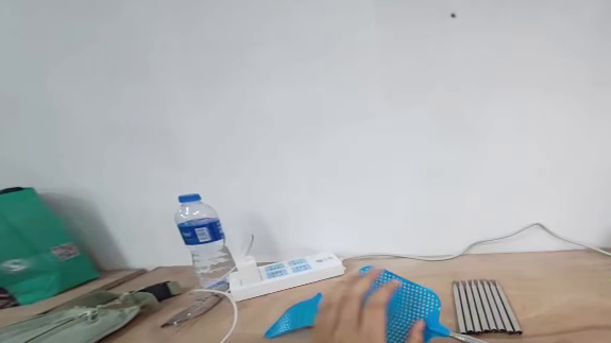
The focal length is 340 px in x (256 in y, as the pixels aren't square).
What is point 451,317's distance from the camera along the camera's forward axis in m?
0.41

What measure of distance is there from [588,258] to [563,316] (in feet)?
0.82

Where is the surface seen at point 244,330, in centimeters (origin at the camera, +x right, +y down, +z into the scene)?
(-8.9, 31.3, 53.8)

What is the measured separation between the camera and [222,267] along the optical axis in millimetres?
733

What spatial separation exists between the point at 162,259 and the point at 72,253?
149 mm

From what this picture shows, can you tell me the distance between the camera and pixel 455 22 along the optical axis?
588 mm

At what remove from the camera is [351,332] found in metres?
0.26

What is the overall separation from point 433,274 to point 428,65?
0.51 meters

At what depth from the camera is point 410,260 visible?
660 millimetres

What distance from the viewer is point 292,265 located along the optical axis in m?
0.70

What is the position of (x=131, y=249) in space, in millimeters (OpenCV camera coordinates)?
(-376, 250, 971)

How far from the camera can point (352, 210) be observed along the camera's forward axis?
73.3cm

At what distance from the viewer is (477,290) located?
1.556 ft

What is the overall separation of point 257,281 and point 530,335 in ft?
1.55

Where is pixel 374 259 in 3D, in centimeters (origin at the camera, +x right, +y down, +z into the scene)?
(13.7, 24.7, 70.6)

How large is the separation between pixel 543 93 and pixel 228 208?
725 millimetres

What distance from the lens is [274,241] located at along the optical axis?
0.81 metres
